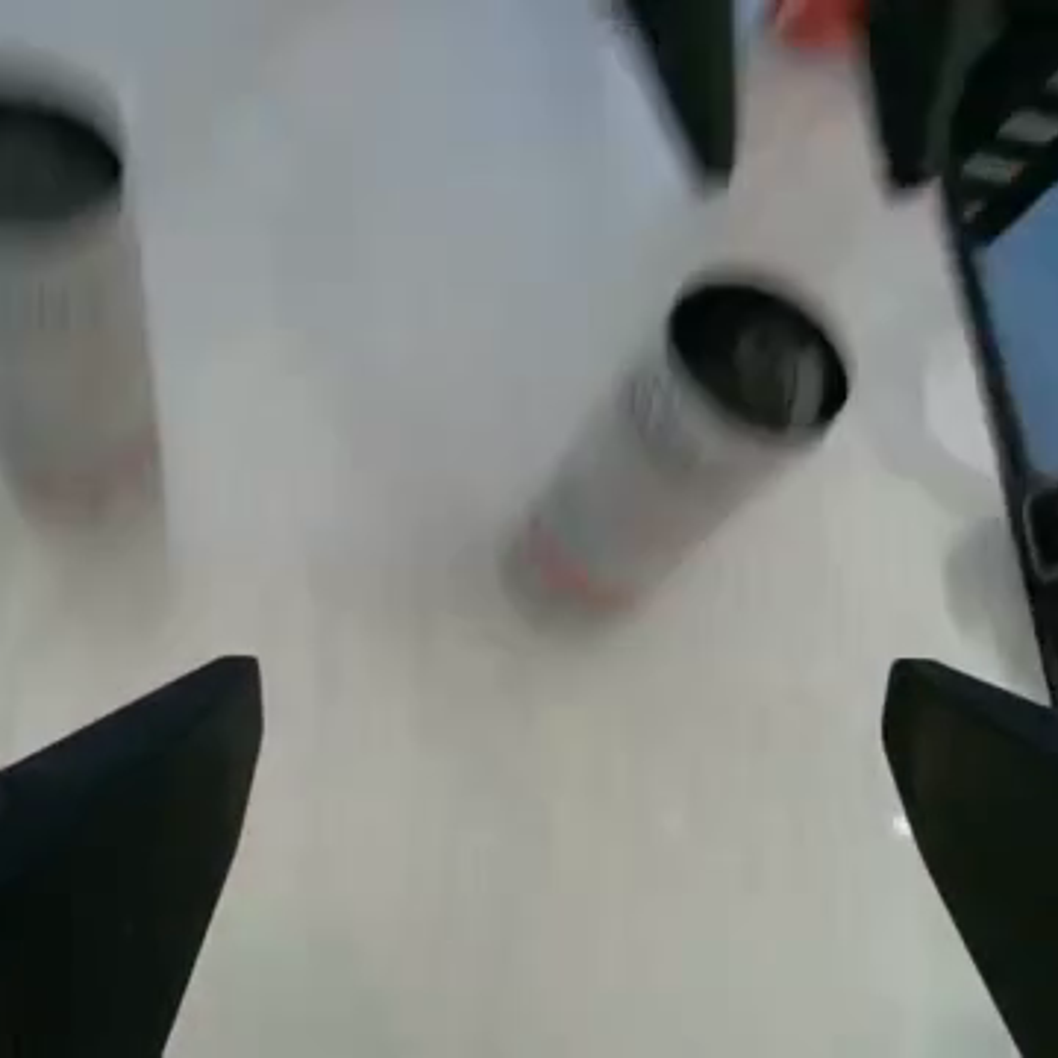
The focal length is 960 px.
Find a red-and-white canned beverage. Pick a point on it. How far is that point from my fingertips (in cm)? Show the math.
Where the fingertips would meet: at (543, 704), depth ~ 11.0 cm
Red-and-white canned beverage: at (724, 401), depth ~ 25.3 cm
Ahead = object depth - fingertip depth = 25.3 - 11.0 = 14.3 cm
Right of the fingertips ~ 6.1 cm
Down from the fingertips ~ -5.6 cm
Distance = sqrt(ahead**2 + right**2 + down**2) = sqrt(14.3**2 + 6.1**2 + (-5.6)**2) = 16.5 cm
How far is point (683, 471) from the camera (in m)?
0.272
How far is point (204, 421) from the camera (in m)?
0.389
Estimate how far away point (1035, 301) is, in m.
1.839
